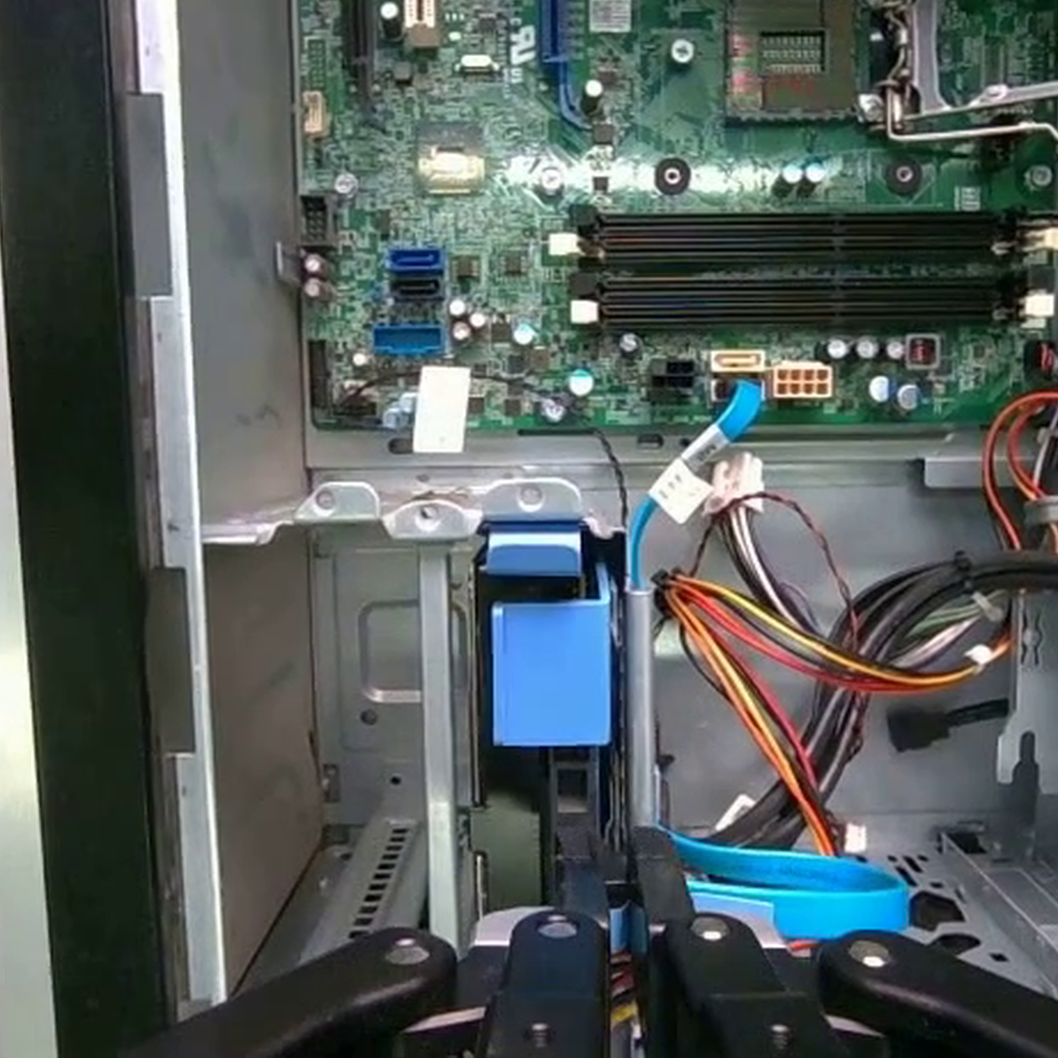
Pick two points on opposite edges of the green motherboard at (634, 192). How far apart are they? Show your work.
Real size ≈ 24.3 cm
Endpoints: (299, 192), (1054, 192)
Apparent size = 1054 − 299 = 755 px
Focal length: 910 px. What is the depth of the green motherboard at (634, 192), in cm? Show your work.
Distance from the camera = focal length × real size ÷ apparent size = 910 × 24.3 ÷ 755 = 29.3 cm
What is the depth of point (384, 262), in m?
0.29
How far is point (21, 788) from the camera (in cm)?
32.8
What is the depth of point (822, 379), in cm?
28.7
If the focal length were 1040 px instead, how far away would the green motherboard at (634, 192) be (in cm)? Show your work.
Distance from the camera = focal length × real size ÷ apparent size = 1040 × 24.3 ÷ 755 = 33.5 cm
